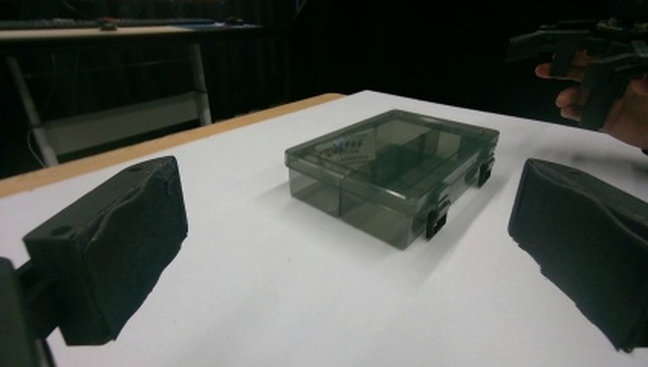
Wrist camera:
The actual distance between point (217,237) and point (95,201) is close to 207 millimeters.
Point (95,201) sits 66 millimeters from the camera.
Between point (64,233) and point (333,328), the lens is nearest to point (64,233).
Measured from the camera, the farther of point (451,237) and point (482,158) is point (482,158).
